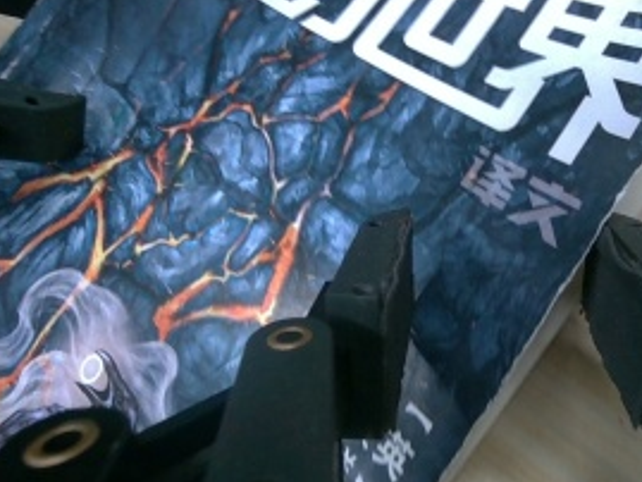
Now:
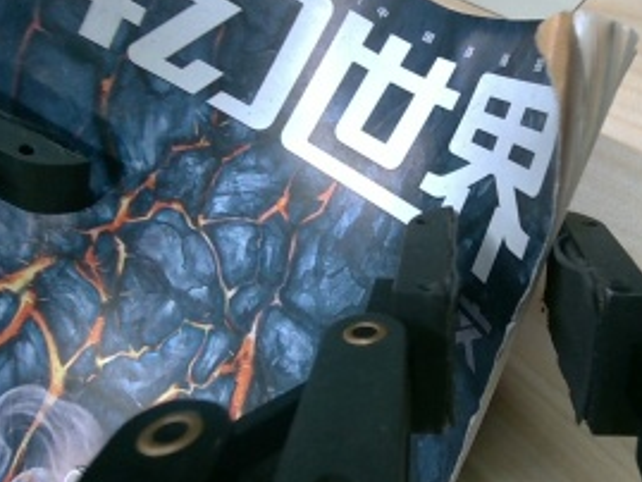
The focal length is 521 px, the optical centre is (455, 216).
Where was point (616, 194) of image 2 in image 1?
hidden
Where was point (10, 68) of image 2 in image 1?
moved
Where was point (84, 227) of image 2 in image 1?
moved
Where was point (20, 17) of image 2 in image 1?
moved
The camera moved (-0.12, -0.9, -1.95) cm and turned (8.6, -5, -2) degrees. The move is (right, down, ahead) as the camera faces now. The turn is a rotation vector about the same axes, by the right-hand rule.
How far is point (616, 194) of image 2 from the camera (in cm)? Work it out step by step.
Same point in image 1: hidden, so can't triangulate
Depth ≈ 16.1 cm
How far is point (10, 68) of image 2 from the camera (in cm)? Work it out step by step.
Same point in image 1: it moved, so can't triangulate
Depth ≈ 13.9 cm
